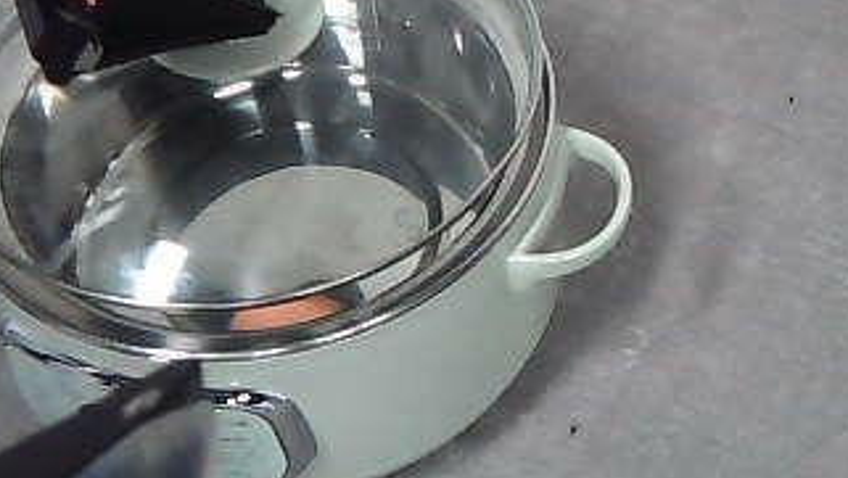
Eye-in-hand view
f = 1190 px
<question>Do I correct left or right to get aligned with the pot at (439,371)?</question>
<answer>left</answer>
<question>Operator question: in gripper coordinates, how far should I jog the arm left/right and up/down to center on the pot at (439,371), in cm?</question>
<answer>left 5.7 centimetres, down 17.2 centimetres</answer>
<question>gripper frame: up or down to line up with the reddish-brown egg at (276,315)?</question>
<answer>down</answer>
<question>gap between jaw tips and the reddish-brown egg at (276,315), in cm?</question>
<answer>approximately 29.8 centimetres</answer>
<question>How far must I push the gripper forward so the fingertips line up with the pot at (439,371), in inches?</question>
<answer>approximately 11.2 inches</answer>
